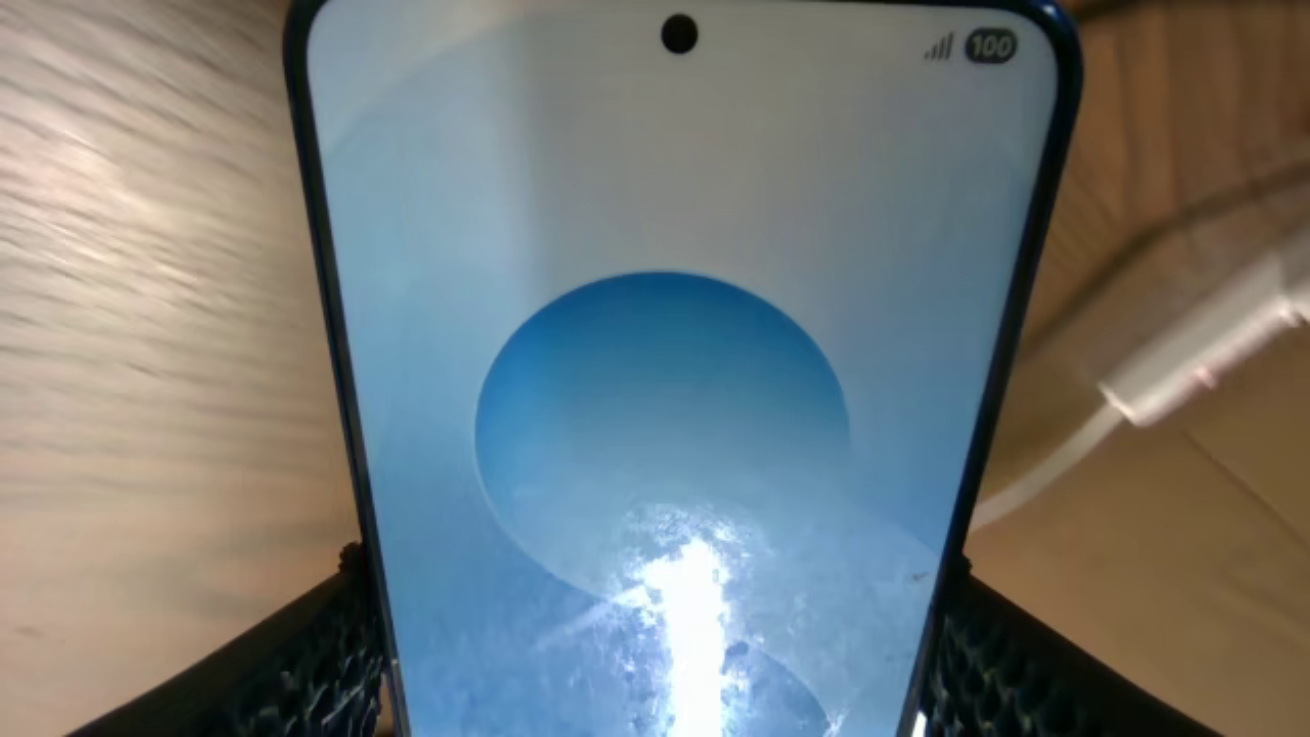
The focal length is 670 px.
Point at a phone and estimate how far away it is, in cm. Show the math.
Location: (680, 213)
Opposite edges: (336, 368), (1008, 368)
Size in pixels = 1008 - 336 = 672 px
Physical size ≈ 7.6 cm
Depth = focal length * physical size / size in pixels = 670 * 7.6 / 672 = 7.6 cm
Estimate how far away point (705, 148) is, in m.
0.067
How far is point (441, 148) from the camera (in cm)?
6.7
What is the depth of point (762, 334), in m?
0.074
